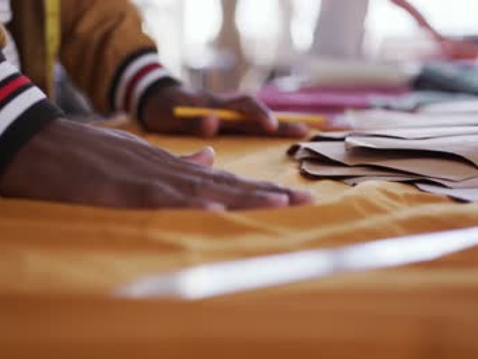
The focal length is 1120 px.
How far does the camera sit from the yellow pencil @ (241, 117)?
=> Approximately 105.4 cm
